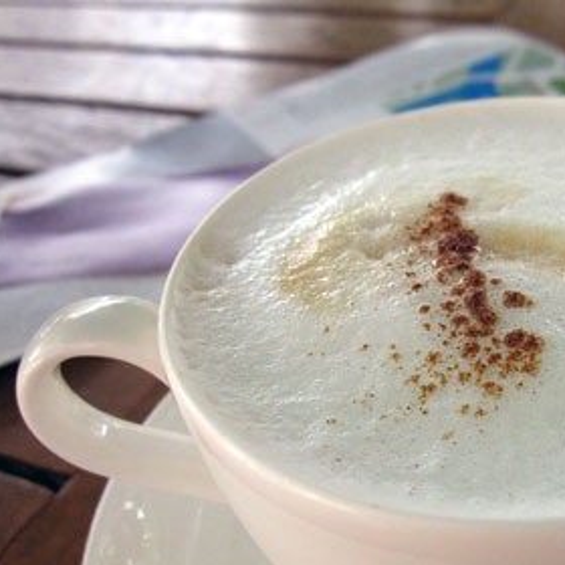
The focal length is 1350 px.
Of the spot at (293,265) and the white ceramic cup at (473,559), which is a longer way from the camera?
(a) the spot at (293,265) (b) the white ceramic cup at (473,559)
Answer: (a) the spot at (293,265)
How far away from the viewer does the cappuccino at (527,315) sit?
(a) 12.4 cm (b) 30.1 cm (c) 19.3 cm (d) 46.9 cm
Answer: (c) 19.3 cm
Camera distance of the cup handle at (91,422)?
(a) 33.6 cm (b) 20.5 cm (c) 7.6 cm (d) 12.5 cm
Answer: (b) 20.5 cm
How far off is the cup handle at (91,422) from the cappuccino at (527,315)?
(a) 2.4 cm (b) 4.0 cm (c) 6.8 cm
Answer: (c) 6.8 cm
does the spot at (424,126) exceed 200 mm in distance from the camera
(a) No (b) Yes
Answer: (b) Yes
